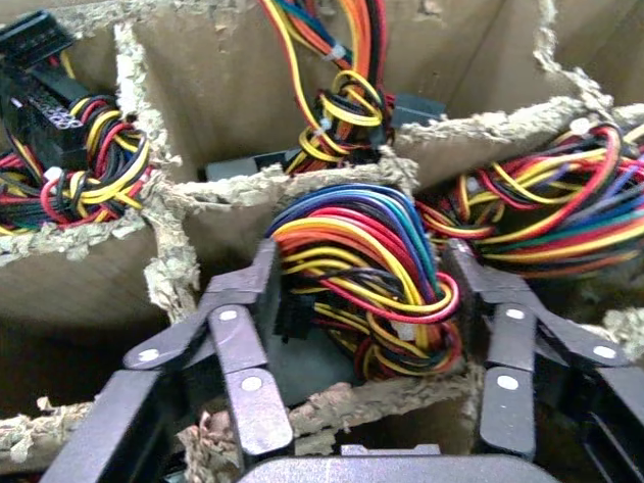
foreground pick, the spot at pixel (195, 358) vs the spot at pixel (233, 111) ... the spot at pixel (195, 358)
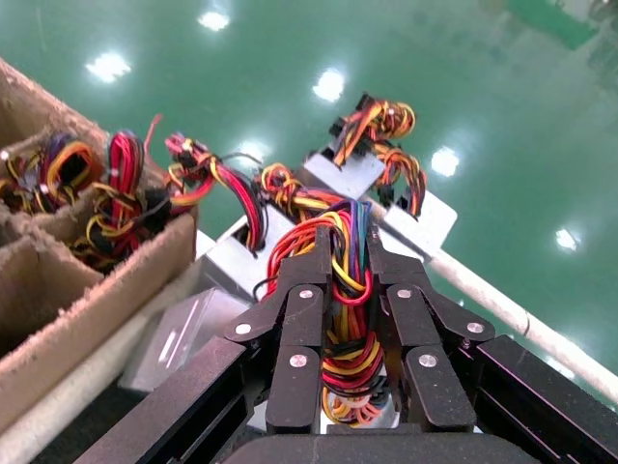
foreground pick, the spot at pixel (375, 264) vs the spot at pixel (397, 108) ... the spot at pixel (375, 264)
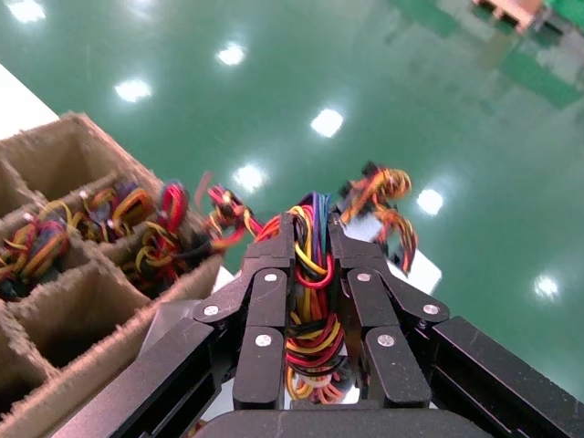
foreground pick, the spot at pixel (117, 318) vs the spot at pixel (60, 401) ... the spot at pixel (60, 401)
